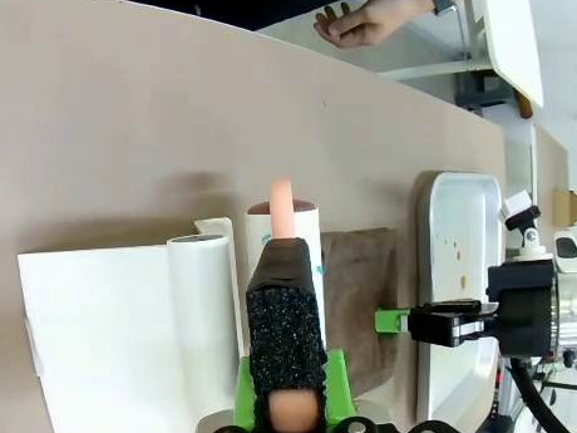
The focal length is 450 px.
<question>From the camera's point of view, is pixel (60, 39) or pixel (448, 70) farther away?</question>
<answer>Pixel (448, 70)</answer>
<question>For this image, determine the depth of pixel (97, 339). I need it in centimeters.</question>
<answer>About 19.6 cm</answer>
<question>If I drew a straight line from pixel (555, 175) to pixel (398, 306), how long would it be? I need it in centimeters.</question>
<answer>About 214.3 cm</answer>
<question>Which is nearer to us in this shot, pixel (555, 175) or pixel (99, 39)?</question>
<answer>Pixel (99, 39)</answer>
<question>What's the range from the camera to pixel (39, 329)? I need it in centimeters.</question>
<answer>About 19.9 cm</answer>
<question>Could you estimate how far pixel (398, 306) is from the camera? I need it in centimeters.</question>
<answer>About 49.4 cm</answer>
